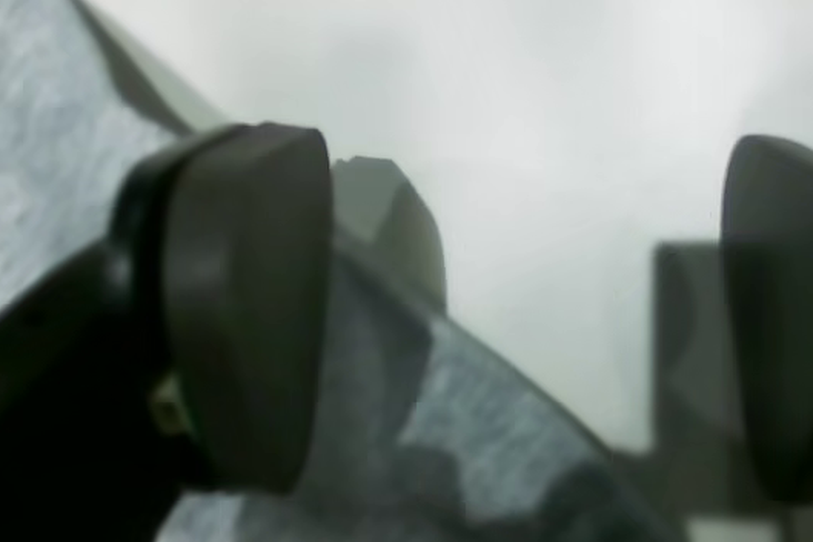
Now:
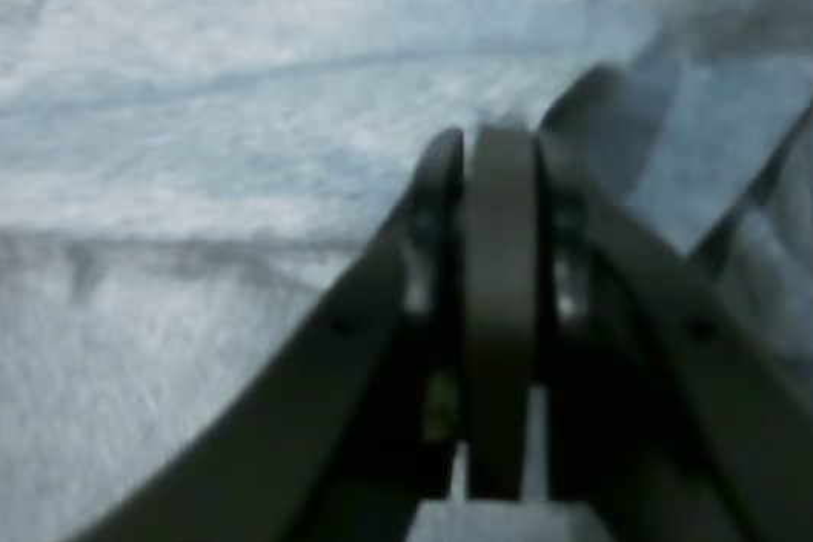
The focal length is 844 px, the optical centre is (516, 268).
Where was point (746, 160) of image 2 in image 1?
out of view
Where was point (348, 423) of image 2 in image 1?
on the gripper
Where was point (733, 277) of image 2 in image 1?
out of view
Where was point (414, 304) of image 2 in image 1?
on the gripper
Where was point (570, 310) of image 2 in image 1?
moved
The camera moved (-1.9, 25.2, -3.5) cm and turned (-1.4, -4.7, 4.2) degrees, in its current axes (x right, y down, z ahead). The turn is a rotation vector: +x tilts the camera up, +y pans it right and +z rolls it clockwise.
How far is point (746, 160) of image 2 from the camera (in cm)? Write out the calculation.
Match in image 1: out of view, so can't triangulate
Estimated depth ≈ 16.4 cm
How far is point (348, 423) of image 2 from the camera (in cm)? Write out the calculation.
Match in image 1: it moves with the camera, so can't triangulate
Estimated depth ≈ 7.2 cm
